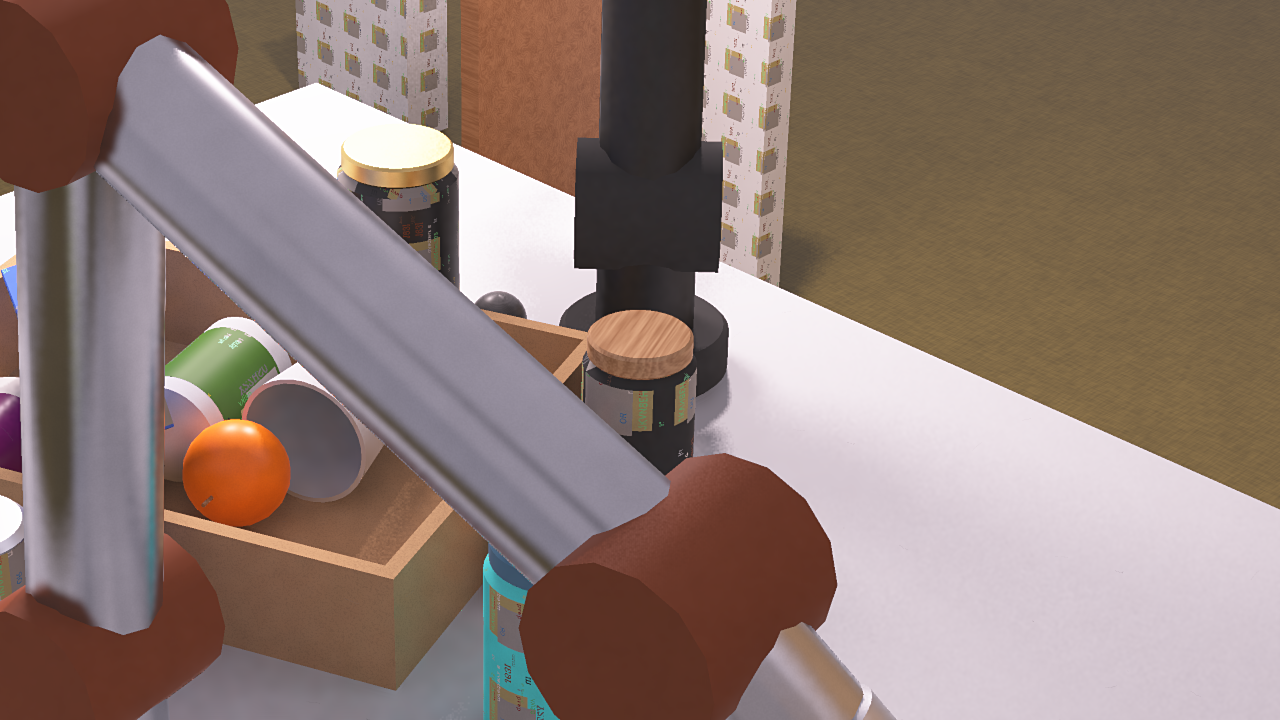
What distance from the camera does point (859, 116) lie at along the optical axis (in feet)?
13.563

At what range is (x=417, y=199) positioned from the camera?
170.8 cm

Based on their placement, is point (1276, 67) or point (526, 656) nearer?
point (526, 656)

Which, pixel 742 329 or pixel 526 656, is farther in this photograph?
pixel 742 329

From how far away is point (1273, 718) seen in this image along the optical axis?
56.78 inches

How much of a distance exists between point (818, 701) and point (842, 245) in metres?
2.795

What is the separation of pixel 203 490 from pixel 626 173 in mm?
343

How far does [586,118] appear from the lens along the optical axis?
3.409 metres

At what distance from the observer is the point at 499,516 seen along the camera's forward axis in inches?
38.61

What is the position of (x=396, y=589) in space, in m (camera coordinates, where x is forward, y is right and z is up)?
(1.413, -0.133, -0.125)

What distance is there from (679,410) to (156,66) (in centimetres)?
58.1

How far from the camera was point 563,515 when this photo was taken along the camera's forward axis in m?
0.968

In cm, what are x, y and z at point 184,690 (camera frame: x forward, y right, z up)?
(143.7, -25.3, -18.4)

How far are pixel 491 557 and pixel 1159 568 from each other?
45.8 cm

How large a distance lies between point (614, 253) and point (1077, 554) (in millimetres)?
355

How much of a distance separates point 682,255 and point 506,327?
12.4cm

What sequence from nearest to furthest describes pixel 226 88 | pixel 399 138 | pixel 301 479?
pixel 226 88 < pixel 301 479 < pixel 399 138

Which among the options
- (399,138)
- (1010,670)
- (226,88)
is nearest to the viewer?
(226,88)

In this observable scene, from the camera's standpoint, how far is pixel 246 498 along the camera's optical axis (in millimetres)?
1542

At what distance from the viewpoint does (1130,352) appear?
348.1 cm

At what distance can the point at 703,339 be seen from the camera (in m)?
1.732

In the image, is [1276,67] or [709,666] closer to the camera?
[709,666]

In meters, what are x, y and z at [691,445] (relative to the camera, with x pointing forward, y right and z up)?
(1.599, 0.032, -0.053)
